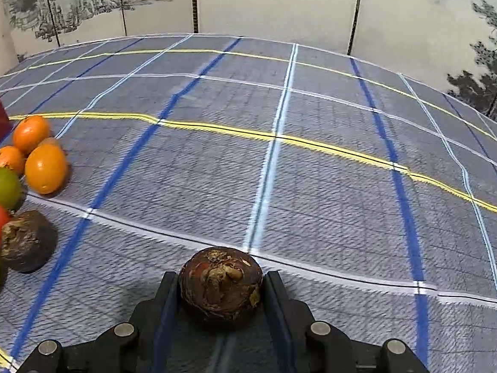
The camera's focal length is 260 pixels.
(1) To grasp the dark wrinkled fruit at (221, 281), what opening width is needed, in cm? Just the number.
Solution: 3.4
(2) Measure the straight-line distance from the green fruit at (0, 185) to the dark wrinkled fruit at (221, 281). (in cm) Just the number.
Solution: 17.1
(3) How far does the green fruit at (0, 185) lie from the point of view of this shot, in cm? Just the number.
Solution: 14.1
